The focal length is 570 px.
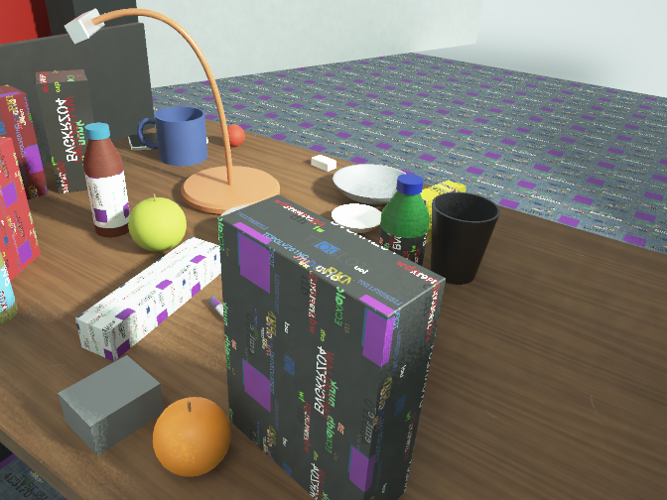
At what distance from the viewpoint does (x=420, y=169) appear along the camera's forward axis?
2.923 meters

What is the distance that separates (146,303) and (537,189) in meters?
2.489

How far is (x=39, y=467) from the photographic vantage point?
19.44 inches

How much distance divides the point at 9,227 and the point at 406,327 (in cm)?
55.9

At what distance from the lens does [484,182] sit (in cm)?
282.6

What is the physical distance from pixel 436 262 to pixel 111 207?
0.450 m

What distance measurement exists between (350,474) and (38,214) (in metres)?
0.667

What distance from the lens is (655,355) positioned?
0.654 meters

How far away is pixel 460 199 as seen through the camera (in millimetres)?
763

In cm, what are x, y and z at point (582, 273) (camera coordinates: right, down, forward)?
(34.0, 3.2, 79.4)

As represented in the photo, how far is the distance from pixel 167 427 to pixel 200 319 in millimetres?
213

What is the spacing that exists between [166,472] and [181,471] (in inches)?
1.37

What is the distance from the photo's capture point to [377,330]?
34.1 cm

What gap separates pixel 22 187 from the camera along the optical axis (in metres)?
0.703

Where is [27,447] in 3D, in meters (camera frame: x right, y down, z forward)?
(-0.270, 0.175, 0.495)

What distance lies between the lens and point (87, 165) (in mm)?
751

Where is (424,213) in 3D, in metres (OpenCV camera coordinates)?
(0.105, -0.042, 0.667)

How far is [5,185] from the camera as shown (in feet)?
2.202
